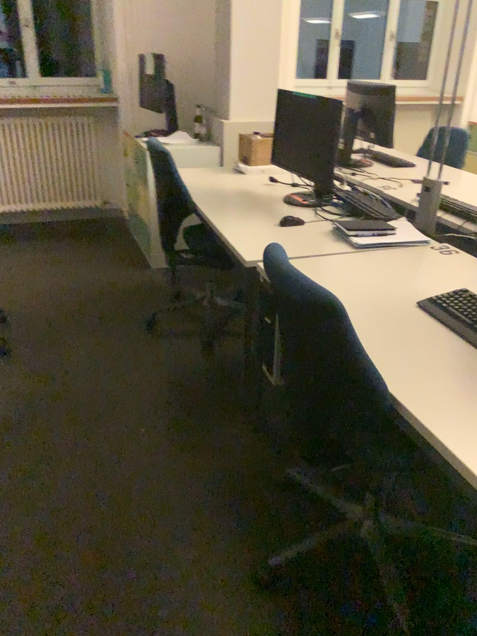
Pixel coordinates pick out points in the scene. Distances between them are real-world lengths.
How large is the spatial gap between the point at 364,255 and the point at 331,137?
688 millimetres

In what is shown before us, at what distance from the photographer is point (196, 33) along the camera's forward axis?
4118 millimetres

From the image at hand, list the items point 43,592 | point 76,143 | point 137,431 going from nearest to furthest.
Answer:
point 43,592
point 137,431
point 76,143

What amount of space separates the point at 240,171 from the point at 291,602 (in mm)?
2443

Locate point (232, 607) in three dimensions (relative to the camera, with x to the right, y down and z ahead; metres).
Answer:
(-0.02, 0.81, 1.52)

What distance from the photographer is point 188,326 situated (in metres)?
3.01

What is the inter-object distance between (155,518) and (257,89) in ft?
9.15

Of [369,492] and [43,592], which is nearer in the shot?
[43,592]

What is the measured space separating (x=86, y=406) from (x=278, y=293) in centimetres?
146

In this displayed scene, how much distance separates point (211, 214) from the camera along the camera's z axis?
2413mm

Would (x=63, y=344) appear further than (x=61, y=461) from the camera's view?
Yes

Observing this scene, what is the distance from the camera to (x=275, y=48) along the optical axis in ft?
11.4

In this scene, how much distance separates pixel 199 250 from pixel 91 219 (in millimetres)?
2258

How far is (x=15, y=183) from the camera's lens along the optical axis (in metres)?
4.42

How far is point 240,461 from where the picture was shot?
207 centimetres

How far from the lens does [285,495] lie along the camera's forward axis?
75.5 inches

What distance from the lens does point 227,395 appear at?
8.02 ft

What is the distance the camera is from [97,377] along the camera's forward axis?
99.8 inches

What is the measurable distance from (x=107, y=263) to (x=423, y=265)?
2.50m

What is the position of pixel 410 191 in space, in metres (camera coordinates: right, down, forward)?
(0.92, -0.67, 2.90)

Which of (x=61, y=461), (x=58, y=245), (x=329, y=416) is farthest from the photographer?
(x=58, y=245)

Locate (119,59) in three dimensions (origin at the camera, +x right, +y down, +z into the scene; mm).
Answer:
(-945, -2065, 4311)
